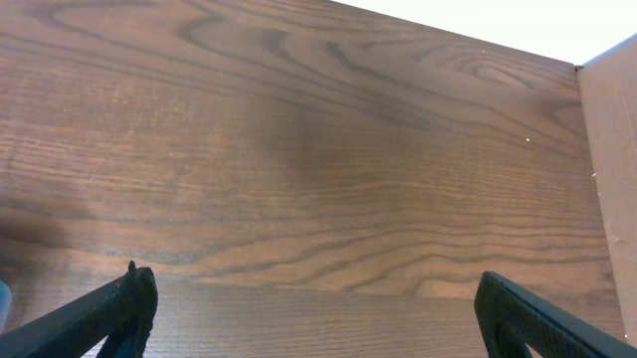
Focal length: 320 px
How far does the surface at (430,158) lie from the point of view of this shot?
A: 38.7 cm
B: 115.0 cm
C: 66.7 cm

A

I need to know: is the surface at (330,224) over 51 cm from the camera?
A: No
B: Yes

A

Estimate depth: the surface at (360,178).
A: 24.4 cm
B: 16.7 cm
C: 35.8 cm
D: 52.5 cm

C

Tell me the distance between the surface at (242,152) and the surface at (356,339).
A: 45.4 cm
B: 15.1 cm
C: 31.4 cm
D: 21.8 cm

D

Measure the surface at (430,158) to the surface at (360,178), straight line.
A: 3.7 cm
B: 6.0 cm
C: 9.6 cm
D: 2.3 cm

C

How far into the scene is the surface at (309,218), counting from the camera?
A: 33.2 cm
B: 52.4 cm
C: 21.0 cm

A

Report the depth value at the surface at (242,152).
A: 21.4 cm
B: 13.8 cm
C: 33.4 cm
D: 51.9 cm

C

